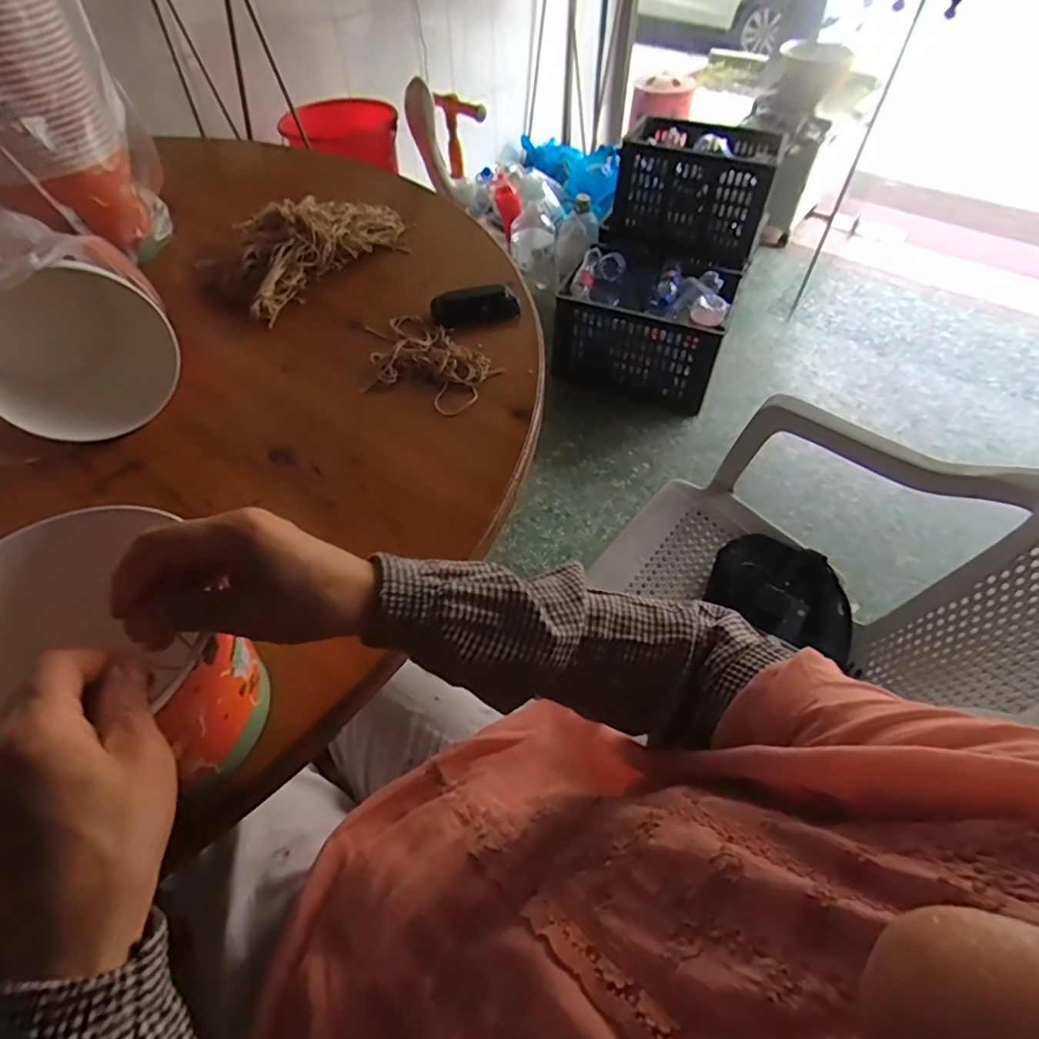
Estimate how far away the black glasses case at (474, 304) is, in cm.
71.9
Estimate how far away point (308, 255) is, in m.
0.73
